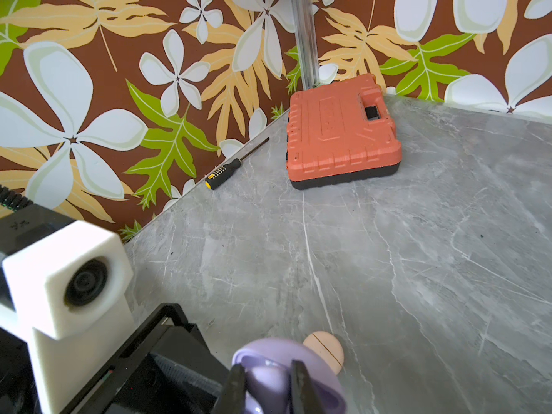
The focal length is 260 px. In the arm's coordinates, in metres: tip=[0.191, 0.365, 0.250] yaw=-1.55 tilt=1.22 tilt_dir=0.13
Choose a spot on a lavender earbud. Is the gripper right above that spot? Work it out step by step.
Lavender earbud: pixel (264, 384)
Going straight down, the gripper lands at: (268, 383)
Gap right in the image ≈ -0.001 m
Gap up in the image ≈ 0.000 m
Image right, in the arm's axes = (cos(yaw), sin(yaw)) = (cos(-1.55), sin(-1.55)) = (0.021, -1.000)
Image up, in the arm's axes = (-sin(yaw), cos(yaw)) = (1.000, 0.021)
Move = gap right × image right + gap up × image up = -0.001 × (0.021, -1.000) + 0.000 × (1.000, 0.021) = (0.000, 0.001) m
Goal = tip + move = (0.191, 0.365) + (0.000, 0.001) = (0.191, 0.366) m
Distance to move = √(0.000² + 0.001²) = 0.001 m
Lined up (within 0.02 m)? 0.001 < 0.02, so yes
